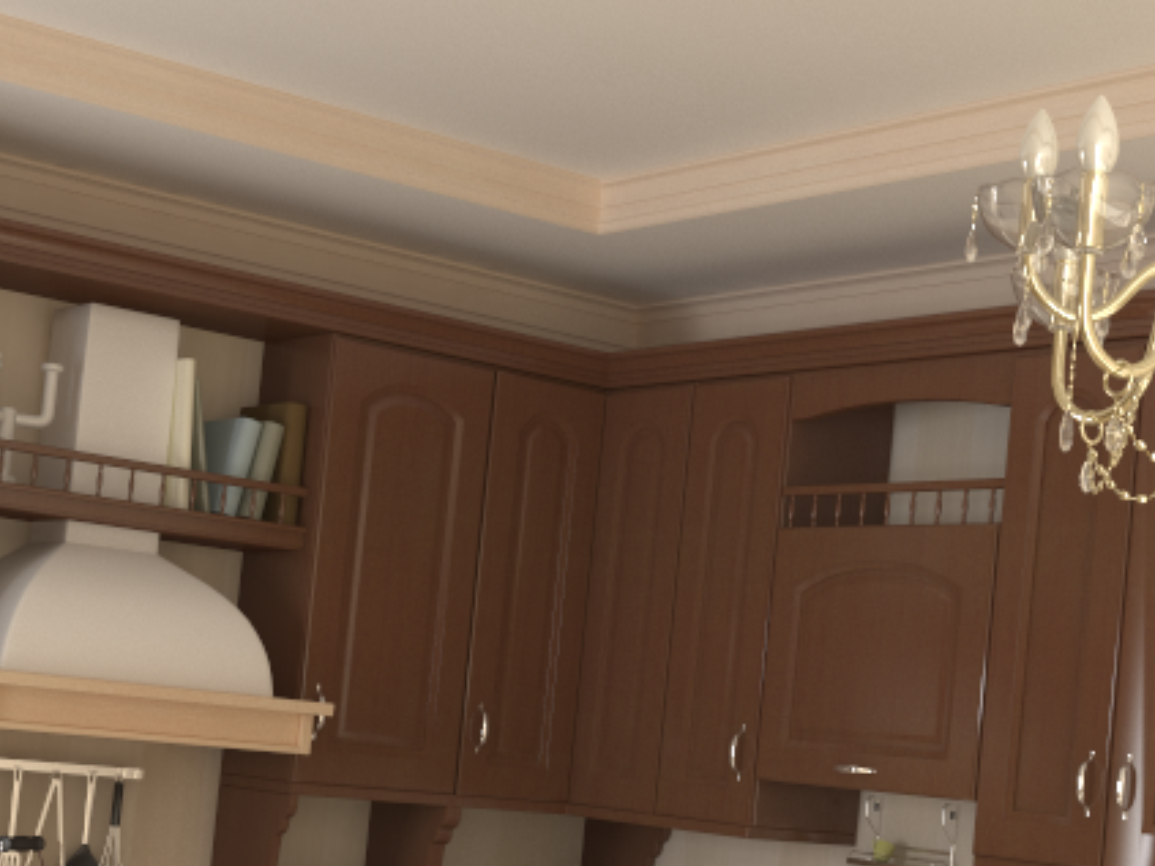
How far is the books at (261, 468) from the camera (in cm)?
502.5
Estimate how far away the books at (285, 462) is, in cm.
506.8
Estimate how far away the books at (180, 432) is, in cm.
492.6
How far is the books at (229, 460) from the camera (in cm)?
500.1
